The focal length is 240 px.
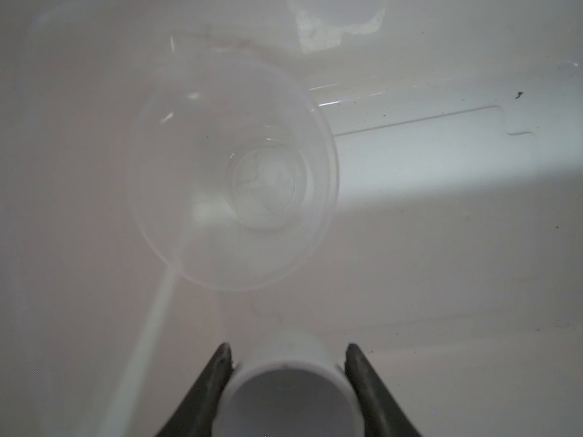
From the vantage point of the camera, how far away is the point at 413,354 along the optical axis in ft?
0.620

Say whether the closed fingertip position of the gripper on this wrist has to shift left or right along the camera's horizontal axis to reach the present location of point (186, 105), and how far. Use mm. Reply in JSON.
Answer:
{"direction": "left", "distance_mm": 73}

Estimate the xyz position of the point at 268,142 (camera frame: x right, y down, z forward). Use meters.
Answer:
(-0.017, -0.050, 0.174)

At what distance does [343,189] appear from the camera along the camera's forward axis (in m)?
0.177

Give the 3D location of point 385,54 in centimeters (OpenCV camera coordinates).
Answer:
(6.3, -10.3, 16.5)

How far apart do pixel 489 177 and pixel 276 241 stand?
0.512 feet

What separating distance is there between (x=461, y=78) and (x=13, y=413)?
0.440 meters

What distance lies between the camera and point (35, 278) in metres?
0.197

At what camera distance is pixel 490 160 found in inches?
6.75

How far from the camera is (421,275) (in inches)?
7.11

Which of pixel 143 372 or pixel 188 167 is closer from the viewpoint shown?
pixel 188 167

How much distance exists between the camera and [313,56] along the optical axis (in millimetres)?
166

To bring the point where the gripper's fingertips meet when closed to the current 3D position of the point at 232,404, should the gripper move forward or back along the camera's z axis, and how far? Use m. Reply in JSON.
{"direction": "back", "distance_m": 0.023}

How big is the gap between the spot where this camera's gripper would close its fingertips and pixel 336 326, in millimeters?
103

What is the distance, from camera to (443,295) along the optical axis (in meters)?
0.182

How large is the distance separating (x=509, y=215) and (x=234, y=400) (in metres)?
0.206

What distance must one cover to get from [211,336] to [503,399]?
230 millimetres

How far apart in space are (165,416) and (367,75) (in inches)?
11.61

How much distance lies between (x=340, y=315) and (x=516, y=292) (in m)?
0.128

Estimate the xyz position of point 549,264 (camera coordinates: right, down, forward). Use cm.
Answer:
(18.5, 3.1, 17.9)

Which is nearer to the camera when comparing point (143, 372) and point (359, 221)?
point (359, 221)

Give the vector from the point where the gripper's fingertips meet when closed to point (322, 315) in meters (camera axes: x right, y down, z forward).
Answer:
(0.025, 0.018, 0.093)

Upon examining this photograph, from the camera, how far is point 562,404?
0.189 m

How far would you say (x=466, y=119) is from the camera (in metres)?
0.169

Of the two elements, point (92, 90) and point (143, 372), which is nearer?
point (92, 90)
